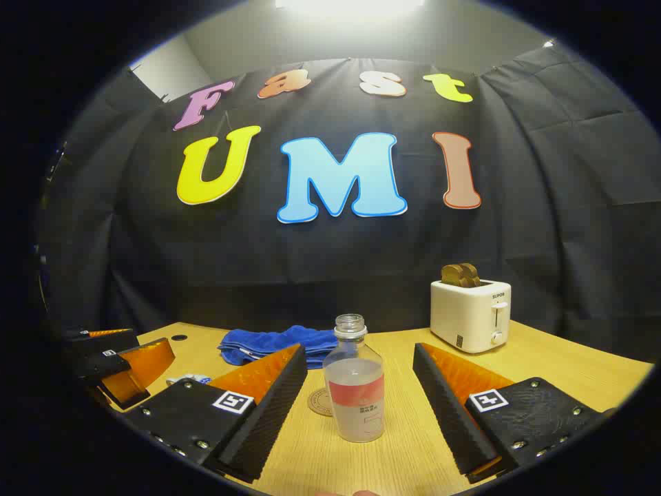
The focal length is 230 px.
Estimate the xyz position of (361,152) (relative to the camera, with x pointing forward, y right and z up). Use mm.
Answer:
(598, 85, 322)

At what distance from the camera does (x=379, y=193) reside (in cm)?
58.1

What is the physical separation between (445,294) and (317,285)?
0.323 m

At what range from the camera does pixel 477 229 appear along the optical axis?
0.548m

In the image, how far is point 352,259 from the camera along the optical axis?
575 mm

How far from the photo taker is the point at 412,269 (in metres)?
0.555

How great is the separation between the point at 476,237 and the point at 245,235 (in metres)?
0.683

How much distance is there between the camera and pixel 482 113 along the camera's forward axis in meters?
0.568

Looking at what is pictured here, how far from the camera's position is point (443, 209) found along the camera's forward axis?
56.1cm

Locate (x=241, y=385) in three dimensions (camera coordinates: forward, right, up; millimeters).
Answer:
(84, -48, -76)

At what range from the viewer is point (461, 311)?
0.366 meters

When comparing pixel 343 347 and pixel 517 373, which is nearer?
pixel 343 347

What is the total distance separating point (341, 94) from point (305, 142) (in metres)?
0.300

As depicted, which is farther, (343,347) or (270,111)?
(270,111)

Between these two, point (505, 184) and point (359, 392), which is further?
point (505, 184)

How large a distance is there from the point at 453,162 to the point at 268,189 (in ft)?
1.895

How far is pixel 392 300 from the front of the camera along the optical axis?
0.556 m

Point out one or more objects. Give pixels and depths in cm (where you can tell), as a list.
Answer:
- uncapped clear water bottle (355, 389)
- white toaster (470, 315): 34.2 cm
- round coaster (319, 401): 25.5 cm
- teapot (191, 379)
